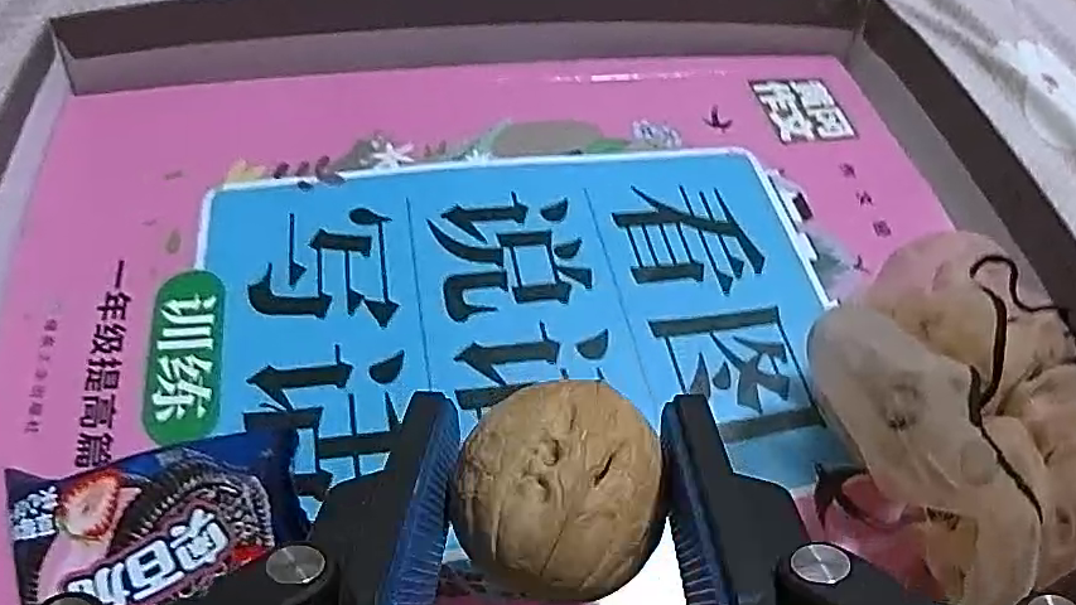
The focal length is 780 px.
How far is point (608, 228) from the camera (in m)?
0.216
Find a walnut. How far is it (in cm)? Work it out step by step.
Position in the image: (561, 468)
Edges: (454, 490), (660, 490)
Span in the image = 660 - 454 = 206 px
Actual span ~ 2.9 cm
Depth = focal length * actual span / span in the image = 780 * 2.9 / 206 = 11.0 cm
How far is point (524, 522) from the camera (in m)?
0.098
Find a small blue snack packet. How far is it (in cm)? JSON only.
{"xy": [140, 531], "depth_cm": 11.9}
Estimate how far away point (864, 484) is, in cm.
16.8
